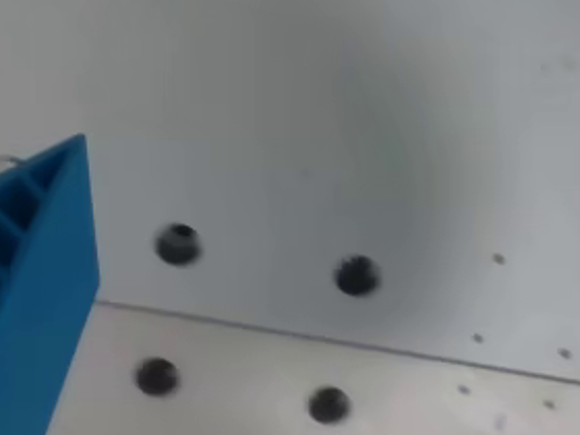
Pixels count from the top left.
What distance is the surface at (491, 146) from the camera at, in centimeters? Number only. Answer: 46.4
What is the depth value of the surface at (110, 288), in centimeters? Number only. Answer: 49.5
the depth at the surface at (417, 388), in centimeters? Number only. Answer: 51.3
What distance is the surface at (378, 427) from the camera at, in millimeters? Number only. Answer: 523
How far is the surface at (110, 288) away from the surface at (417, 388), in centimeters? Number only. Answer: 13.0
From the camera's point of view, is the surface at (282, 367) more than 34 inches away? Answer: no
